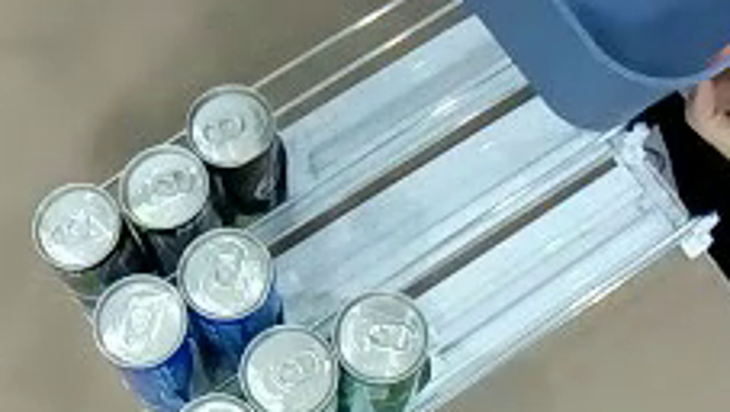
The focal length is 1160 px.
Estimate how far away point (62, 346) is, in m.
0.758
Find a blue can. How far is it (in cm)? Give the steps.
Position in the image: (226, 268)
Endpoints: (213, 234), (248, 341)
Span in the image = √((248 - 213)² + (341 - 234)²) = 113 px
Real span ≈ 6.1 cm
Depth = focal length · real span / span in the image = 1160 · 6.1 / 113 = 62.6 cm
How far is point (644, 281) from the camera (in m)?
0.764
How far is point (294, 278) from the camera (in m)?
0.761
